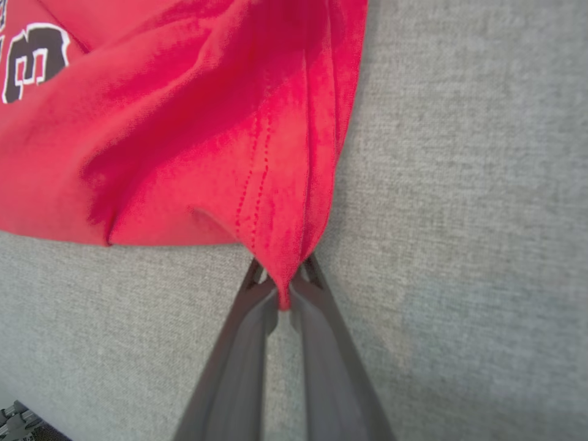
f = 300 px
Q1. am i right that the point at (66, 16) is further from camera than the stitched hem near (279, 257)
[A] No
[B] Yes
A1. B

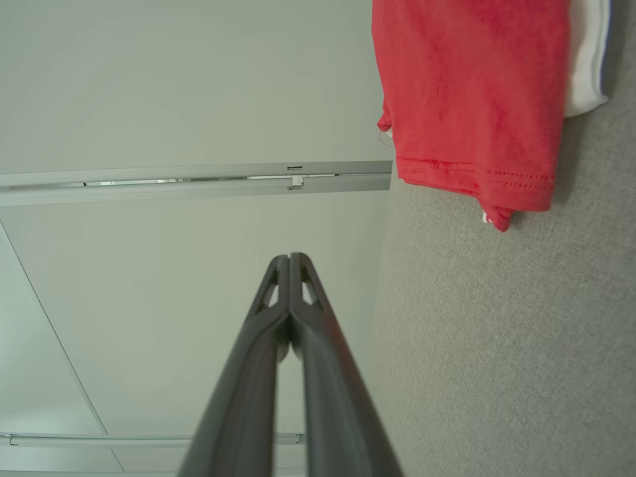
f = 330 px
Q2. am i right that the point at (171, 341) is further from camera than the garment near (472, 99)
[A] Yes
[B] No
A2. A

